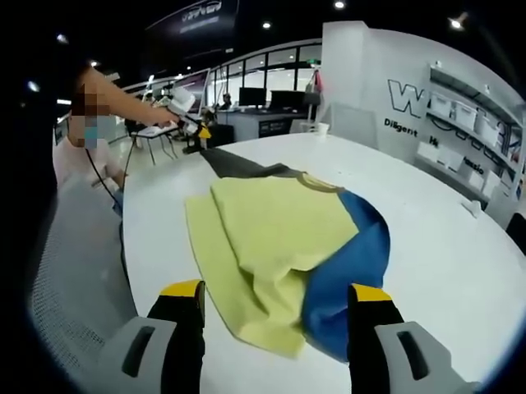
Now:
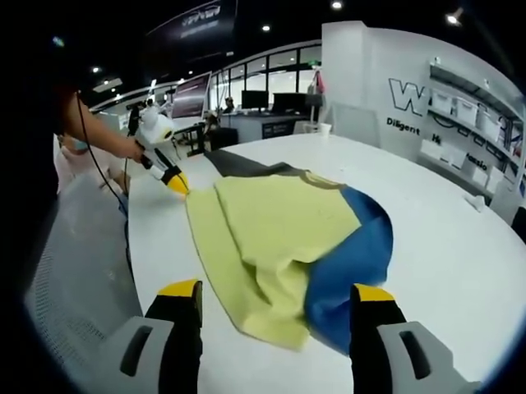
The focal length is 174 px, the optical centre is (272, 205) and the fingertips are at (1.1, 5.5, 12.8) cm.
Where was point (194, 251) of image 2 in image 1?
[191, 255]
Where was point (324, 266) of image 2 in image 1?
[321, 274]
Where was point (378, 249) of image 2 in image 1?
[375, 256]
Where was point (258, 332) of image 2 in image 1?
[255, 339]
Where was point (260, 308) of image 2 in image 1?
[256, 317]
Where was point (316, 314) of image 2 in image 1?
[314, 323]
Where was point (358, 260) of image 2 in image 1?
[355, 268]
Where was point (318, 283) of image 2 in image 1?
[315, 291]
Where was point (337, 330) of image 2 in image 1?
[334, 338]
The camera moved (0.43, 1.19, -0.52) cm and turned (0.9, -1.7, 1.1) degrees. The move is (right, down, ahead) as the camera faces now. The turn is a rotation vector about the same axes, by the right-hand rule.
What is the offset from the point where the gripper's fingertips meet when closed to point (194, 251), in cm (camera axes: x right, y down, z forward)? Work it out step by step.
Match in image 1: (191, 255)
Lens distortion: too large to triangulate
Depth by eye ~ 24.0 cm
Right of the camera ~ -11.9 cm
Down from the camera ~ 7.0 cm
Offset = (right, down, depth) - fingertips = (-11.9, 7.0, 24.0) - (1.1, 5.5, 12.8) = (-13.0, 1.5, 11.2) cm
Between the fingers? no
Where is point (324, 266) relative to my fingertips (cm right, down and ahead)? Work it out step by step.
Match in image 1: (321, 274)
Lens distortion: too large to triangulate
Depth by eye ~ 19.4 cm
Right of the camera ~ 6.2 cm
Down from the camera ~ 7.3 cm
Offset = (right, down, depth) - fingertips = (6.2, 7.3, 19.4) - (1.1, 5.5, 12.8) = (5.1, 1.8, 6.6) cm
Between the fingers? no
